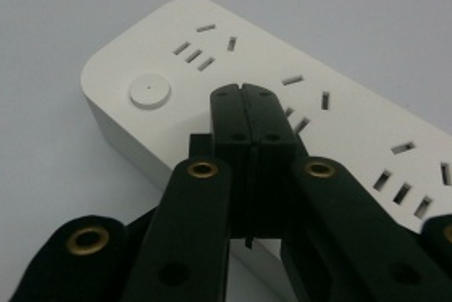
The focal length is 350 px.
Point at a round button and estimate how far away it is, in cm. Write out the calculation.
Pixel: (150, 88)
Endpoints: (129, 91), (170, 91)
Size in pixels = 170 - 129 = 41 px
Actual size ≈ 1.4 cm
Distance = focal length · actual size / size in pixels = 350 · 1.4 / 41 = 12.0 cm
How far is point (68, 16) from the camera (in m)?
0.193
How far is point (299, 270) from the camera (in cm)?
7.5
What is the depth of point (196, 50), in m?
0.133
